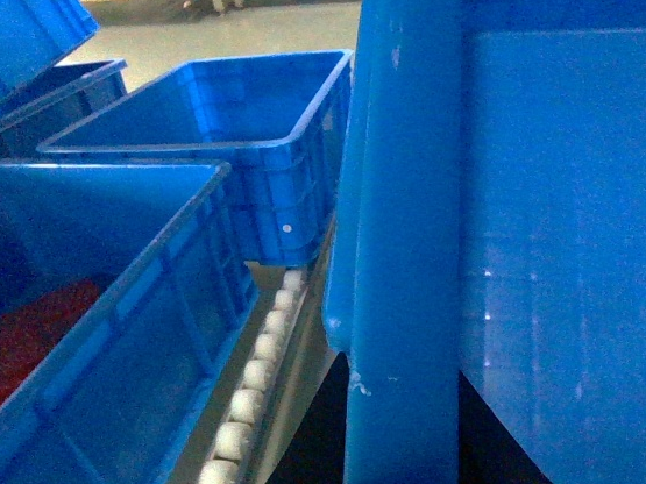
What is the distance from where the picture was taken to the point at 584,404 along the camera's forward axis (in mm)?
201

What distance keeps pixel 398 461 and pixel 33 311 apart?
586 millimetres

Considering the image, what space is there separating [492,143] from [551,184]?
3.7 centimetres

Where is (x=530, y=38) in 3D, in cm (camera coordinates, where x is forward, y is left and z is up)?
(27.5, -12.1, 11.9)

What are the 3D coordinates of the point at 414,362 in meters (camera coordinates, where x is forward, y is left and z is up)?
(0.067, -0.013, -0.017)

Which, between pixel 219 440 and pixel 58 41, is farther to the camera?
pixel 58 41

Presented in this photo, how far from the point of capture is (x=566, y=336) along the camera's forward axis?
21.4cm

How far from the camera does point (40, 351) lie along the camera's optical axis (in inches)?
19.20

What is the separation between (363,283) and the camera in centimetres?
7.3

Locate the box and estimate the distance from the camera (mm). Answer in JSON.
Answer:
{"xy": [403, 265], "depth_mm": 73}

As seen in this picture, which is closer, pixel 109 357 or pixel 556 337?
pixel 556 337

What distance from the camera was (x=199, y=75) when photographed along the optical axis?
88.5cm

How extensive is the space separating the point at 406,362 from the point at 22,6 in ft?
3.066

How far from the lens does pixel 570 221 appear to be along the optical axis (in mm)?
232

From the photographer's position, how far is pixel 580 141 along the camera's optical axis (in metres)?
0.245

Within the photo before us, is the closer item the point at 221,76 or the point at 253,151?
the point at 253,151

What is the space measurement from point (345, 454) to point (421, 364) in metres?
0.018

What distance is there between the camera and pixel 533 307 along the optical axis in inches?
8.61
